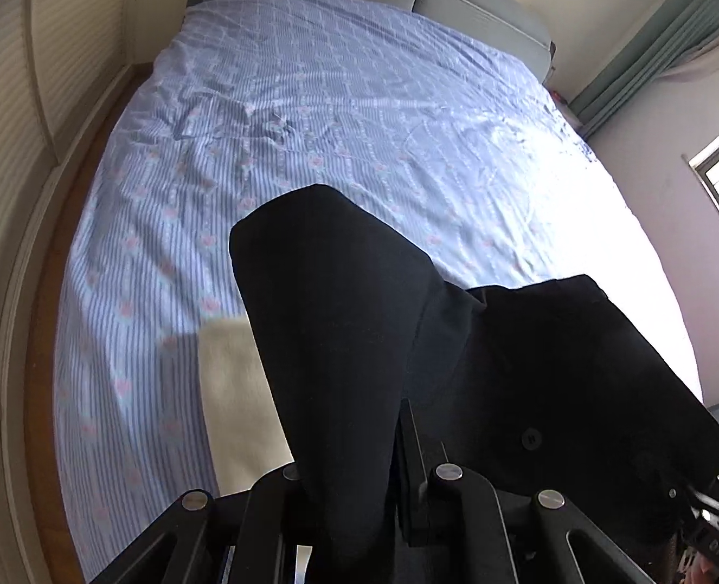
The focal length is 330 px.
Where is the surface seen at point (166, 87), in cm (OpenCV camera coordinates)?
(-33.8, -37.1, 43.2)

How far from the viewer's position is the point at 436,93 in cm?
70.4

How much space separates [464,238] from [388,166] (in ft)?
0.514

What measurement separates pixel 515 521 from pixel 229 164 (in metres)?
0.441

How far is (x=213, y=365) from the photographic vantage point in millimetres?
253

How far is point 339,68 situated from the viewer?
2.018 feet

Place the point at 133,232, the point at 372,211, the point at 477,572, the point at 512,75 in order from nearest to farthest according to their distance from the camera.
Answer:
the point at 477,572 → the point at 133,232 → the point at 372,211 → the point at 512,75

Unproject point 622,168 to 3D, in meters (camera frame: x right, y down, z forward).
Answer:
(1.750, -0.903, 1.615)

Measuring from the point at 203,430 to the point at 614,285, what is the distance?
83.3cm

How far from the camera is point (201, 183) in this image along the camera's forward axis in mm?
356

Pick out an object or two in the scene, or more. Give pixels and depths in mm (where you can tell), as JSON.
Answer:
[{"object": "black pants", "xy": [354, 336]}, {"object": "button", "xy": [532, 436]}, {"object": "bed", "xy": [322, 119], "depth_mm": 488}]

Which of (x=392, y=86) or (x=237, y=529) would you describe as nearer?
(x=237, y=529)

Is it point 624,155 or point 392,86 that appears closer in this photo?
point 392,86

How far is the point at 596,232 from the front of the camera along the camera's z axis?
0.697 m

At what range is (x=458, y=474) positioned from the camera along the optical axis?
0.236ft

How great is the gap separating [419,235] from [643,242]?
44.20 inches

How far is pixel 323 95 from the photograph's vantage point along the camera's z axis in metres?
0.532

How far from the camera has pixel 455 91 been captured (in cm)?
76.4
